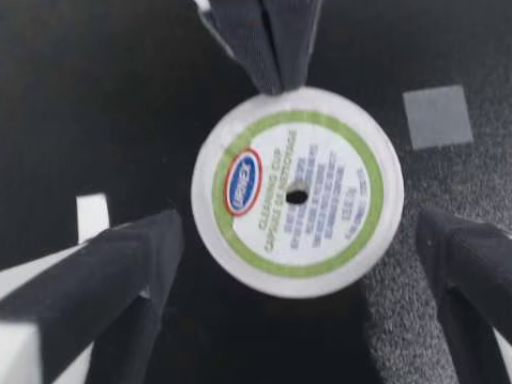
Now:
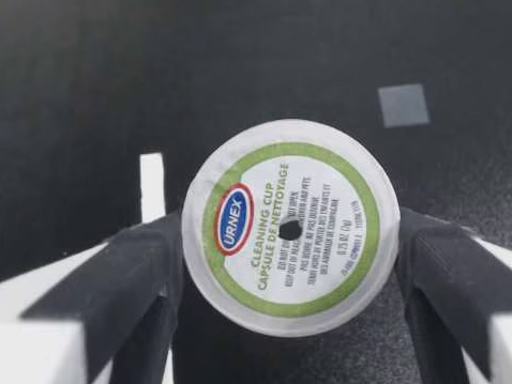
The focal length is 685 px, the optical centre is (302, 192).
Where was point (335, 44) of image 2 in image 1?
[343, 30]
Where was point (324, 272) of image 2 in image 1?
moved
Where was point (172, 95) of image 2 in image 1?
[120, 110]
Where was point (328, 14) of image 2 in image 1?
out of view
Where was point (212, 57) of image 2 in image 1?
[173, 53]
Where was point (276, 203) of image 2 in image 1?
moved
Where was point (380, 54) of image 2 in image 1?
[405, 43]
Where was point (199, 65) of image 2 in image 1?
[156, 66]
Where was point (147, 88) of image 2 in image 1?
[85, 100]
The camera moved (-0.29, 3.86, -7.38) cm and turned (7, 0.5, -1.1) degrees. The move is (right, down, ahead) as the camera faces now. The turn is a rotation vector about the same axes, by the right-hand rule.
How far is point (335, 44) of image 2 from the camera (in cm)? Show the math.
Same point in image 1: (343, 30)
Lens distortion: small
Corrected for the turn = (343, 30) rotated by (-7, -0.5, 1.1) degrees = (338, 117)
Parallax in y = 117 - 44 = 73 px
Pixels from centre = 117 - 192 = -75 px
Depth = (focal length · move down - pixels from centre · move ahead) / parallax = (685 · 3.86 - (-75) · (-7.38)) / 73 = (2644.1 - 553.5) / 73 = 2090.6 / 73 = 28.6 cm
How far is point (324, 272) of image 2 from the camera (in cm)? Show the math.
Same point in image 1: it moved, so can't triangulate
Depth by eye ≈ 12.2 cm
